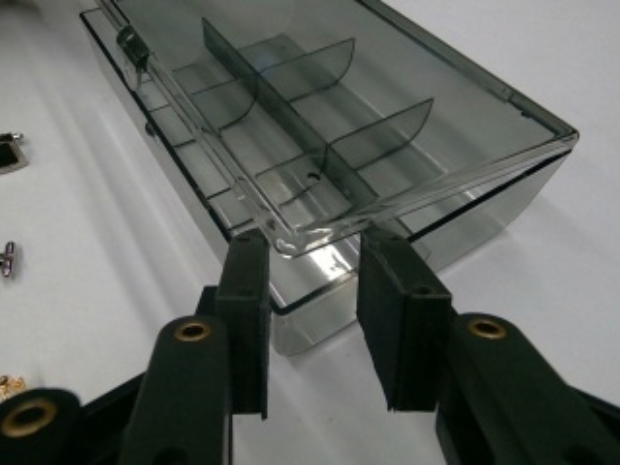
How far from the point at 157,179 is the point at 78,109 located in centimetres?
7.1

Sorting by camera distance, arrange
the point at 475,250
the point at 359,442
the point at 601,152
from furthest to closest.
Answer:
the point at 601,152 > the point at 475,250 > the point at 359,442

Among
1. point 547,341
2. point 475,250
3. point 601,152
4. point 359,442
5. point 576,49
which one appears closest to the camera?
point 359,442

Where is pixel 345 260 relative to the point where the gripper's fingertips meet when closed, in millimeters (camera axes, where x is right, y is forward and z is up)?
(14, 59, -3)

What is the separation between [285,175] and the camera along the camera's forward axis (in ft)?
0.619

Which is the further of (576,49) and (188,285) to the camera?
(576,49)

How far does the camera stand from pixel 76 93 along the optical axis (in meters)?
0.221

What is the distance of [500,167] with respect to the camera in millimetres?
131

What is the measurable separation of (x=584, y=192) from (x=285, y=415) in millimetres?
170

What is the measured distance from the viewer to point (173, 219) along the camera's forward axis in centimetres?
17.7

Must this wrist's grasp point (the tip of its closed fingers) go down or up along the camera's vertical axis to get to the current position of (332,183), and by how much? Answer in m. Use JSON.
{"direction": "up", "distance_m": 0.030}

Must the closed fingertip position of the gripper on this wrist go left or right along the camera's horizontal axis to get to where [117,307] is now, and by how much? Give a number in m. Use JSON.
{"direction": "left", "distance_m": 0.073}

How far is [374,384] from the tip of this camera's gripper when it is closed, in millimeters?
57

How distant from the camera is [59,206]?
0.177 meters

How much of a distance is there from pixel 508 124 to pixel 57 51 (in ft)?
0.821

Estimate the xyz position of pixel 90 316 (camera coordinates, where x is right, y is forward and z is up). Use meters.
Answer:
(-0.081, 0.149, -0.031)

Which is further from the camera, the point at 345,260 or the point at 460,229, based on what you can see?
the point at 345,260

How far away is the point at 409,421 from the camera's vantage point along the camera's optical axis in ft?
0.453

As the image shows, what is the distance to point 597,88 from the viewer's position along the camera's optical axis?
25.3cm

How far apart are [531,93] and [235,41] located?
173mm

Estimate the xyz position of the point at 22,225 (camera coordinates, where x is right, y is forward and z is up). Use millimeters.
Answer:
(-123, 170, 3)

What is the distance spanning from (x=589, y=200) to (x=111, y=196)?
0.218 metres

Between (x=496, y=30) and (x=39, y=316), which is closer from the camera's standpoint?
(x=39, y=316)

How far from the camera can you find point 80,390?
13.4cm

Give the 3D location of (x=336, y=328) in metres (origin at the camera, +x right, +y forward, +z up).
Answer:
(0.009, 0.146, -0.033)

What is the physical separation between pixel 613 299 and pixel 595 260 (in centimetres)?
1.8

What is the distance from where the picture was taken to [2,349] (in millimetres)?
139
